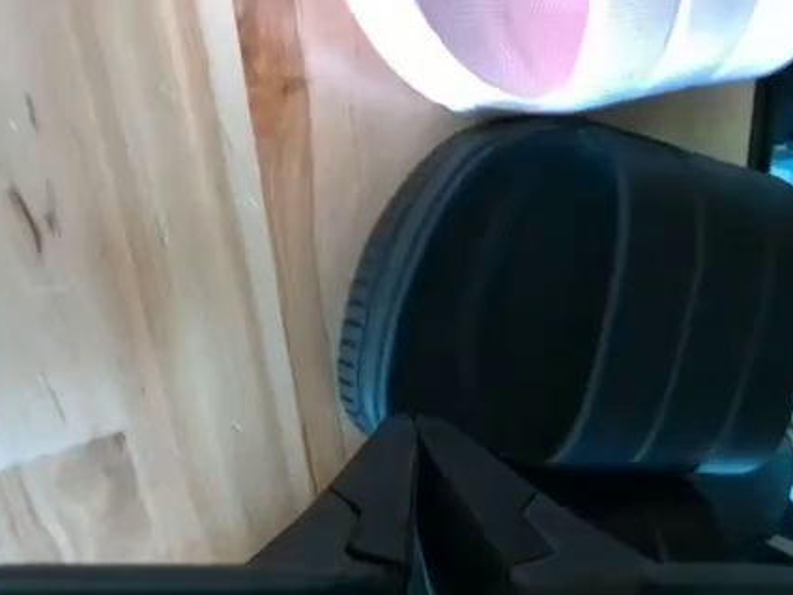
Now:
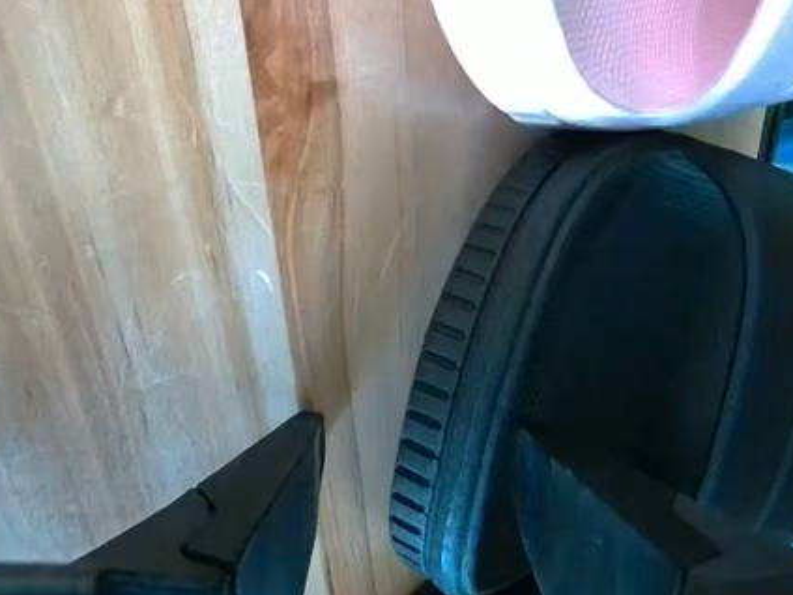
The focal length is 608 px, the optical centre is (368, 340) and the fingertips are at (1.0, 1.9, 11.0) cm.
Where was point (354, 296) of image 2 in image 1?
[320, 221]
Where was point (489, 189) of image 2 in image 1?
[422, 156]
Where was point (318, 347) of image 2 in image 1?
[293, 252]
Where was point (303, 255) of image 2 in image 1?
[282, 192]
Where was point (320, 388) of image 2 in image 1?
[293, 280]
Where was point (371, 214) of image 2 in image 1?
[333, 169]
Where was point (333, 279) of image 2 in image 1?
[305, 209]
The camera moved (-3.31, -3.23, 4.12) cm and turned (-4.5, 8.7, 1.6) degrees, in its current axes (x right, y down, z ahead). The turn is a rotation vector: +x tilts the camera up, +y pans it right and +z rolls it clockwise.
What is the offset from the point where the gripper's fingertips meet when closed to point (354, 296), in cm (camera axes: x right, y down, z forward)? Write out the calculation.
In image 1: (320, 221)
Lens distortion: small
Without the rotation = (320, 221) rotated by (4.5, -8.7, -1.6) degrees = (219, 170)
Parallax in x = 219 - 354 = -135 px
Pixels from centre = 219 - 368 = -149 px
Depth = (focal length × move right - pixels from centre × move ahead) / parallax = (608 × (-3.31) - (-149) × 4.12) / (-135) = (-2012.48 - (-613.88)) / (-135) = -1398.6 / (-135) = 10.4 cm
Right of the camera = (x - centre x) × depth / focal length = (354 - 368) × 10.4 / 608 = -0.2 cm
Down from the camera = (y - centre y) × depth / focal length = (296 - 340) × 10.4 / 608 = -0.8 cm
From the fingertips = (right, down, depth) - fingertips = (-0.2, -0.8, 10.4) - (1.0, 1.9, 11.0) = (-1.2, -2.7, -0.6) cm
Would the fingertips close on that exact spot? no
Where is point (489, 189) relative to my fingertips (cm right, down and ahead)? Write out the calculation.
In image 1: (422, 156)
Lens distortion: small
Without the rotation = (422, 156) rotated by (4.5, -8.7, -1.6) degrees = (324, 103)
Parallax in x = 324 - 489 = -165 px
Pixels from centre = 324 - 368 = -44 px
Depth = (focal length × move right - pixels from centre × move ahead) / parallax = (608 × (-3.31) - (-44) × 4.12) / (-165) = (-2012.48 - (-181.28)) / (-165) = -1831.2 / (-165) = 11.1 cm
Right of the camera = (x - centre x) × depth / focal length = (489 - 368) × 11.1 / 608 = 2.2 cm
Down from the camera = (y - centre y) × depth / focal length = (189 - 340) × 11.1 / 608 = -2.8 cm
From the fingertips = (right, down, depth) - fingertips = (2.2, -2.8, 11.1) - (1.0, 1.9, 11.0) = (1.2, -4.7, 0.1) cm
Would the fingertips close on that exact spot? no
